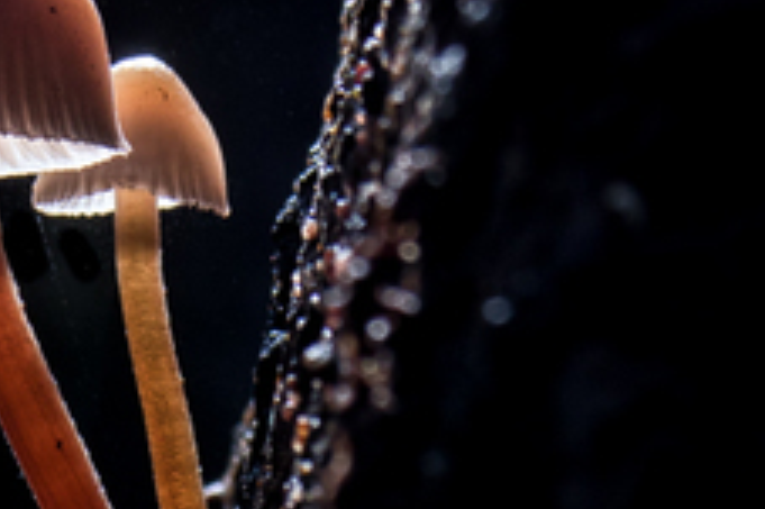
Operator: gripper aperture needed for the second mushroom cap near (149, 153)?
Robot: 1.5 centimetres.
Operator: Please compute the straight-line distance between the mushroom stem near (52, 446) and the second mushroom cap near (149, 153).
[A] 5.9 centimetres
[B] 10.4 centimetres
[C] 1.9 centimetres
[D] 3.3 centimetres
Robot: D
